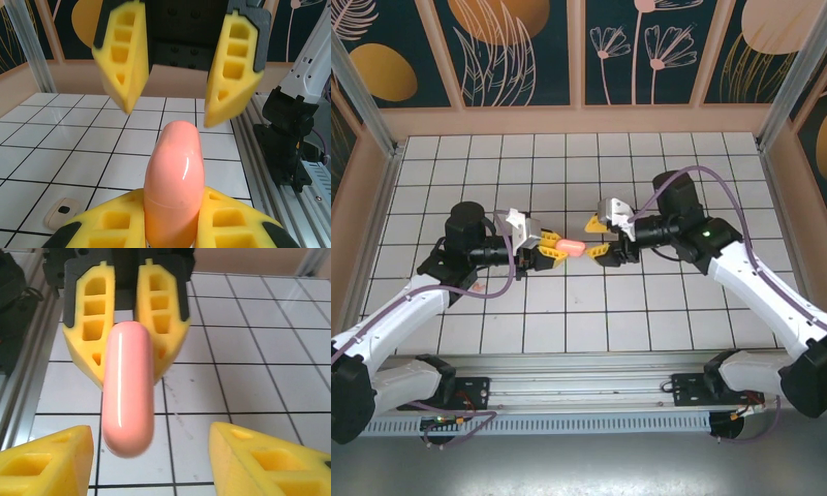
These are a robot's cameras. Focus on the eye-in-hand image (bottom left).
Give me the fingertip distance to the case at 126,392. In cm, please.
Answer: approx. 1.8 centimetres
